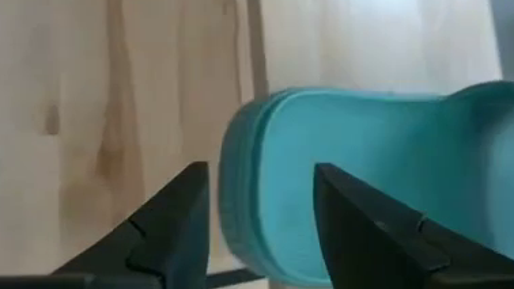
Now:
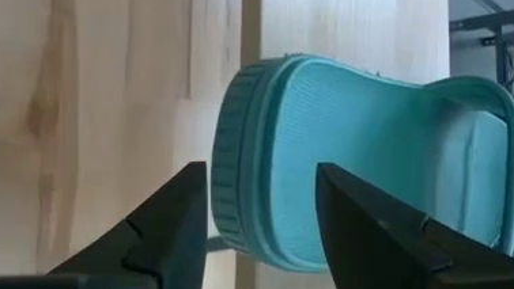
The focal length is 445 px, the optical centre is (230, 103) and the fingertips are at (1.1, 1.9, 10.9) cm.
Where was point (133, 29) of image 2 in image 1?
[184, 76]
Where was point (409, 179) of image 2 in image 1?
[449, 192]
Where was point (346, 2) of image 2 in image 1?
[361, 27]
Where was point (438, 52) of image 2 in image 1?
[482, 56]
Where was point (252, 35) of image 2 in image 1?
[259, 75]
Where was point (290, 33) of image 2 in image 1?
[298, 66]
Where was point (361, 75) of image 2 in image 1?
[364, 98]
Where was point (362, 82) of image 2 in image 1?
[367, 104]
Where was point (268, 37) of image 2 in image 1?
[274, 74]
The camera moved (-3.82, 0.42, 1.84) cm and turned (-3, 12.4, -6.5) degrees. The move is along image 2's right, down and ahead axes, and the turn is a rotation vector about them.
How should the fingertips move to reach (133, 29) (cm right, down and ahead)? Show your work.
In image 1: (184, 76)
Lens distortion: small
With the camera's turn undone = (184, 76) rotated by (3, -12.4, 6.5) degrees = (88, 40)
Parallax in x = 88 - 133 = -45 px
Pixels from centre = 88 - 230 = -142 px
Depth = (focal length * move right - pixels from centre * move ahead) / parallax = (445 * (-3.82) - (-142) * 1.84) / (-45) = (-1699.9 - (-261.28)) / (-45) = -1438.62 / (-45) = 32.0 cm
Right of the camera = (x - centre x) * depth / focal length = (133 - 230) * 32.0 / 445 = -7.0 cm
Down from the camera = (y - centre y) * depth / focal length = (29 - 103) * 32.0 / 445 = -5.3 cm
From the fingertips = (right, down, depth) - fingertips = (-7.0, -5.3, 32.0) - (1.1, 1.9, 10.9) = (-8.1, -7.2, 21.1) cm
Would the fingertips close on that exact spot? no
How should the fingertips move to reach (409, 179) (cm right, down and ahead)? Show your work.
In image 1: (449, 192)
Lens distortion: small
With the camera's turn undone = (449, 192) rotated by (3, -12.4, 6.5) degrees = (329, 179)
Parallax in x = 329 - 409 = -80 px
Pixels from centre = 329 - 230 = 99 px
Depth = (focal length * move right - pixels from centre * move ahead) / parallax = (445 * (-3.82) - 99 * 1.84) / (-80) = (-1699.9 - 182.16) / (-80) = -1882.06 / (-80) = 23.5 cm
Right of the camera ≈ 9.6 cm
Down from the camera ≈ 4.1 cm
From the fingertips = (right, down, depth) - fingertips = (9.6, 4.1, 23.5) - (1.1, 1.9, 10.9) = (8.5, 2.2, 12.6) cm
Would the fingertips close on that exact spot? no
